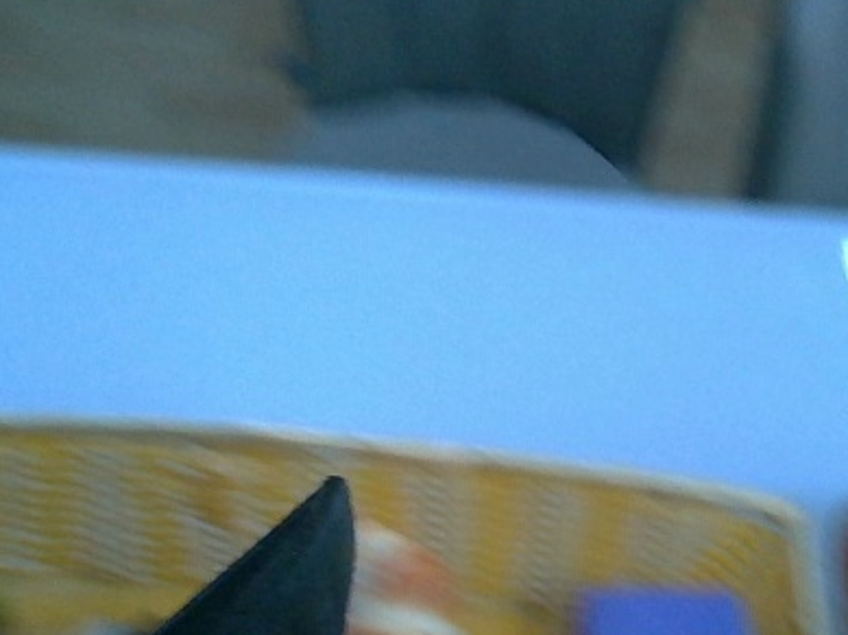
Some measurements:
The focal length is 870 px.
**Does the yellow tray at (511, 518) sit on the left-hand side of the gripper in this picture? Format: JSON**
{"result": true}

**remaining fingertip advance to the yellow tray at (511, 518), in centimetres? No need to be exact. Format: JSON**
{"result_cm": 19}

